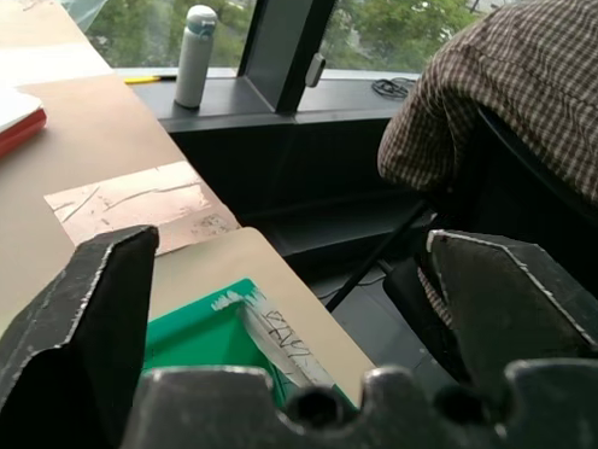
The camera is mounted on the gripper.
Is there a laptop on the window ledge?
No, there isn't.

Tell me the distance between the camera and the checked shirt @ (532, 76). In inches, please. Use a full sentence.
The distance between the lens and the checked shirt @ (532, 76) is 25.3 inches.

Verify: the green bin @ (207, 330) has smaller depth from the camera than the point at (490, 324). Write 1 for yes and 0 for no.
0

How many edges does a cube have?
A cube has twelve edges.

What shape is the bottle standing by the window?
Roughly cylindrical

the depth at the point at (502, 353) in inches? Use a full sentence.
In camera coordinates, the point at (502, 353) has a depth of 3.1 inches.

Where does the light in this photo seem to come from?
It looks like daylight coming in through the windows.

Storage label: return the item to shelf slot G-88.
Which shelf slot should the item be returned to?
Slot G-88

